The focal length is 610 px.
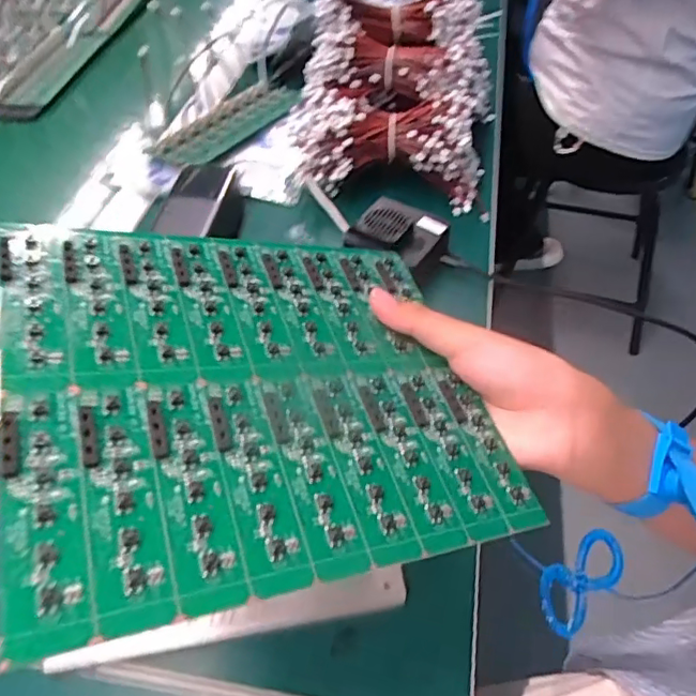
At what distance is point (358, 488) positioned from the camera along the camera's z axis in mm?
237

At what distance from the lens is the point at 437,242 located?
1.741ft

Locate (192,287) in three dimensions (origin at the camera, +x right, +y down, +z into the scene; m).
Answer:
(-0.069, -0.027, 0.273)

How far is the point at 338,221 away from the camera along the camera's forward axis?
21.53 inches

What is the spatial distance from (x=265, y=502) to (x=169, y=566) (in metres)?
0.038

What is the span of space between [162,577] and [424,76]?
548 millimetres

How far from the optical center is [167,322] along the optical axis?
25.4 cm

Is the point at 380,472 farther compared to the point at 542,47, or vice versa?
the point at 542,47

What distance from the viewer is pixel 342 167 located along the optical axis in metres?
0.584

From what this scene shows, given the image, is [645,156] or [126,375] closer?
[126,375]

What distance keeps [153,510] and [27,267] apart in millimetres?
115

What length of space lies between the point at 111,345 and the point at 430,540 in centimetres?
14.2

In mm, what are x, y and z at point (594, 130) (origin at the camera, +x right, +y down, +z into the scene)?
(406, -358, 958)

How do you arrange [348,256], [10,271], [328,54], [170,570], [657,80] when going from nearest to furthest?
[170,570] → [10,271] → [348,256] → [328,54] → [657,80]

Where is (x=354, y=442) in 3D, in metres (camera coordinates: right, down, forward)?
(0.003, 0.038, 0.250)

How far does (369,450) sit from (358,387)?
31 millimetres

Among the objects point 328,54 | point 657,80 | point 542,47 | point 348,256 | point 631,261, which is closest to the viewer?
point 348,256

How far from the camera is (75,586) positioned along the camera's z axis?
0.595 feet

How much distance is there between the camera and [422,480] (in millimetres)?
250

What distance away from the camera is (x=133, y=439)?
21.7 cm

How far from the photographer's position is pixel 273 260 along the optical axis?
0.306 metres

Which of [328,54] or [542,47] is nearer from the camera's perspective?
[328,54]

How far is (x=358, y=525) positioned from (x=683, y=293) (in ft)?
5.738
